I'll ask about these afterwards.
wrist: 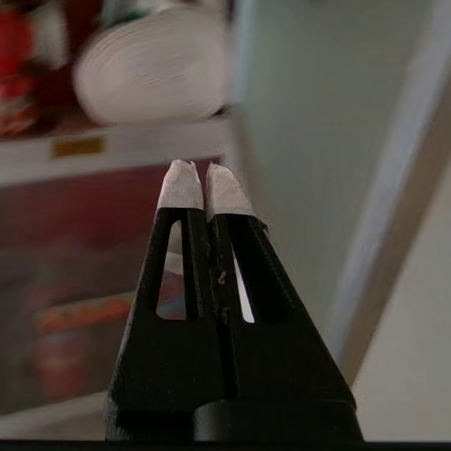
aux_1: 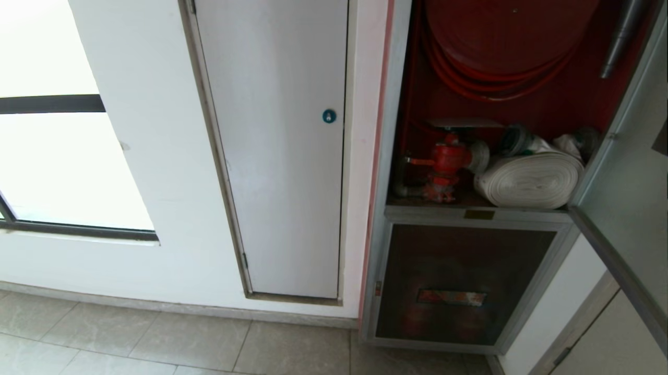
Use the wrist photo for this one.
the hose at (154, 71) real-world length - 26.3 cm
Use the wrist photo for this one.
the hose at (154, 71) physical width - 18.0 cm
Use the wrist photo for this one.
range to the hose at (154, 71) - 79.7 cm
